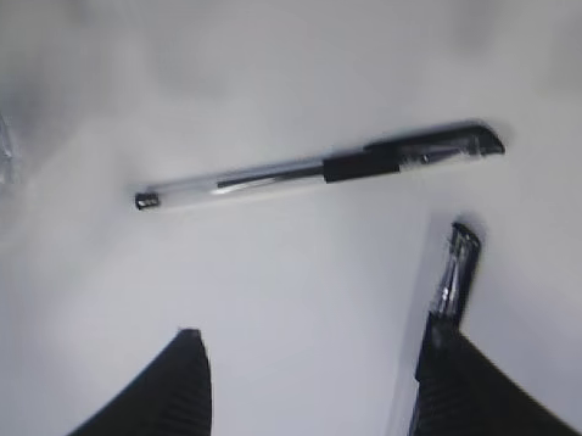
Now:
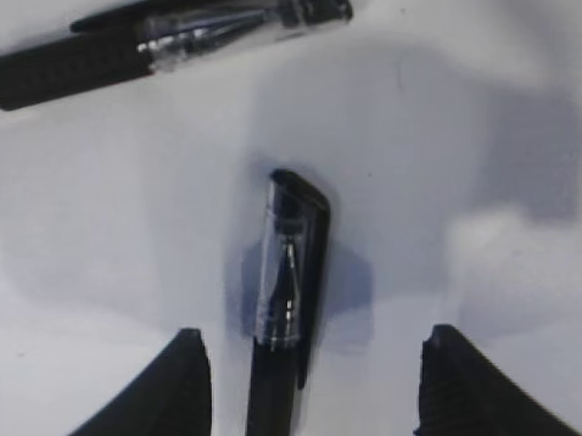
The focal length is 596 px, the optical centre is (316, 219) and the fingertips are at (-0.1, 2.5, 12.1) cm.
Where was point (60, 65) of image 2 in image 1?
[357, 164]
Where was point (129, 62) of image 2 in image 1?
[391, 166]
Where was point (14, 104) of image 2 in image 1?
[332, 179]
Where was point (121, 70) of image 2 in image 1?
[387, 169]
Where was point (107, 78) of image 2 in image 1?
[379, 172]
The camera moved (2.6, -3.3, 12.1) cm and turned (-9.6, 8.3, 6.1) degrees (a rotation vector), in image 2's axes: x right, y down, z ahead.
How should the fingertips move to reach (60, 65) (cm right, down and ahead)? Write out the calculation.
Match in image 1: (357, 164)
Lens distortion: small
Corrected for the turn = (357, 164) rotated by (9.6, -8.3, -6.1) degrees = (259, 61)
Parallax in x = 259 - 60 = 199 px
Pixels from centre = 259 - 316 = -57 px
Depth = (focal length · move right - pixels from centre · move ahead) / parallax = (596 · 2.6 - (-57) · 12.1) / 199 = (1549.6 - (-689.7)) / 199 = 2239.3 / 199 = 11.3 cm
Right of the camera = (x - centre x) · depth / focal length = (60 - 316) · 11.3 / 596 = -4.9 cm
Down from the camera = (y - centre y) · depth / focal length = (65 - 219) · 11.3 / 596 = -2.9 cm
Offset = (right, down, depth) - fingertips = (-4.9, -2.9, 11.3) - (-0.1, 2.5, 12.1) = (-4.8, -5.4, -0.8) cm
Would closing now pinch that exact spot? no
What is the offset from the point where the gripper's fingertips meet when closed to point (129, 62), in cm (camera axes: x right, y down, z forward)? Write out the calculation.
Match in image 1: (391, 166)
Lens distortion: small
Corrected for the turn = (391, 166) rotated by (9.6, -8.3, -6.1) degrees = (294, 60)
Parallax in x = 294 - 129 = 165 px
Pixels from centre = 294 - 316 = -22 px
Depth = (focal length · move right - pixels from centre · move ahead) / parallax = (596 · 2.6 - (-22) · 12.1) / 165 = (1549.6 - (-266.2)) / 165 = 1815.8 / 165 = 11.0 cm
Right of the camera = (x - centre x) · depth / focal length = (129 - 316) · 11.0 / 596 = -3.5 cm
Down from the camera = (y - centre y) · depth / focal length = (62 - 219) · 11.0 / 596 = -2.9 cm
Offset = (right, down, depth) - fingertips = (-3.5, -2.9, 11.0) - (-0.1, 2.5, 12.1) = (-3.4, -5.4, -1.1) cm
Would closing now pinch that exact spot? no
